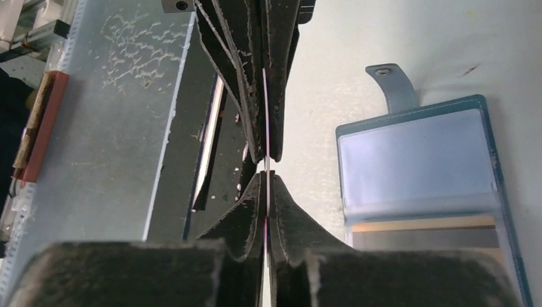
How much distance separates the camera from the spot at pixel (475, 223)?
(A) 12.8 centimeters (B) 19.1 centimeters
(B) 19.1 centimeters
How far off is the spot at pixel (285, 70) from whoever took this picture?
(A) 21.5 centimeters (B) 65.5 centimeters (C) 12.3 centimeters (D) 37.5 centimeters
(C) 12.3 centimeters
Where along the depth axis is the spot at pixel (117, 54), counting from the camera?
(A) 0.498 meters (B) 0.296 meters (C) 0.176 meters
(A) 0.498 meters
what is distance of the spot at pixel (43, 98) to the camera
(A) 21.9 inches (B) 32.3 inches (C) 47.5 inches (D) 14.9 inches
(A) 21.9 inches
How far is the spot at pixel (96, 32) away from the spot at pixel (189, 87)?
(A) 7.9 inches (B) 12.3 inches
(B) 12.3 inches
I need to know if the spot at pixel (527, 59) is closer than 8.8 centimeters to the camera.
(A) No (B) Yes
(A) No
